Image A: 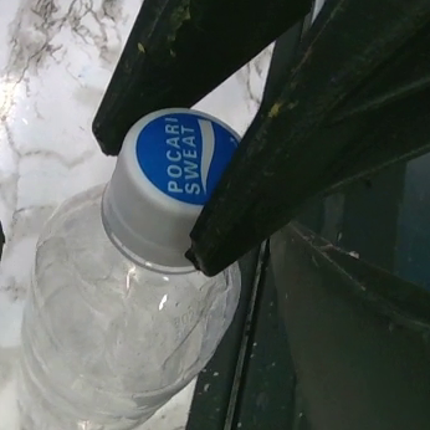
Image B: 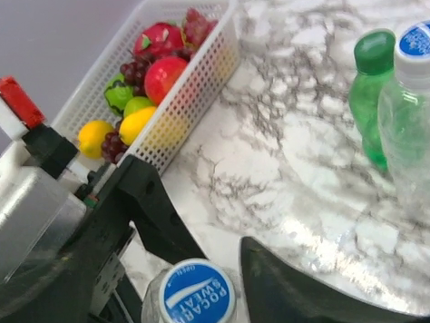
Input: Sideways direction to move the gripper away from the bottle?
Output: left
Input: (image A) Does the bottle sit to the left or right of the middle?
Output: left
